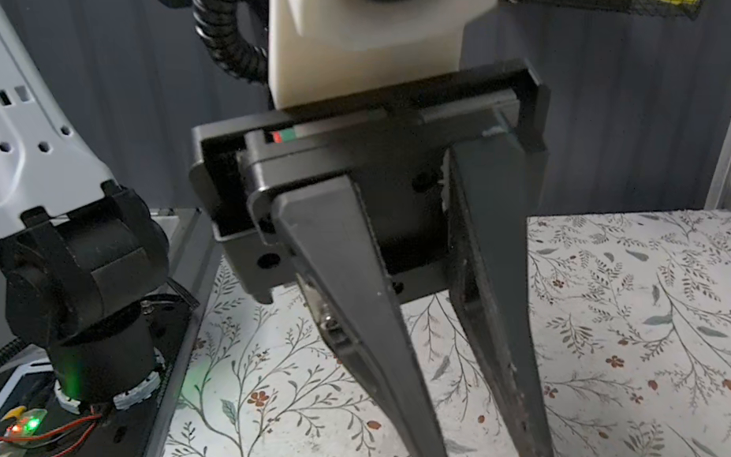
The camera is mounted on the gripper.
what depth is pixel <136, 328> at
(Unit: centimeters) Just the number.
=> 43.5
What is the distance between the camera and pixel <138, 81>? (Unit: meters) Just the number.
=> 0.692
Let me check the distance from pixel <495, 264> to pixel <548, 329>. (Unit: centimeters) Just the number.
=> 40.7
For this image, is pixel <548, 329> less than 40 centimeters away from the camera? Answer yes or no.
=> No
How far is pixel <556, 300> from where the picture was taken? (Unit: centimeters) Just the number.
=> 54.0
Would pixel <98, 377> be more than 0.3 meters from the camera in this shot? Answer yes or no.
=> Yes
